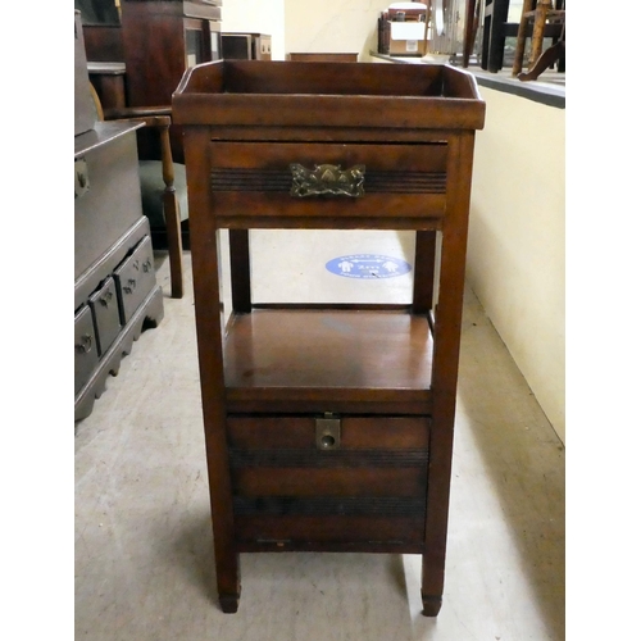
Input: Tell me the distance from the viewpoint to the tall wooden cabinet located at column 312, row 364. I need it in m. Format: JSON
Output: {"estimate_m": 1.56}
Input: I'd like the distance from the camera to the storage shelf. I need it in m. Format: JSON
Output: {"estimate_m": 1.59}
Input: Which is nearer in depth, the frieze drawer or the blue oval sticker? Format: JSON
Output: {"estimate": "frieze drawer"}
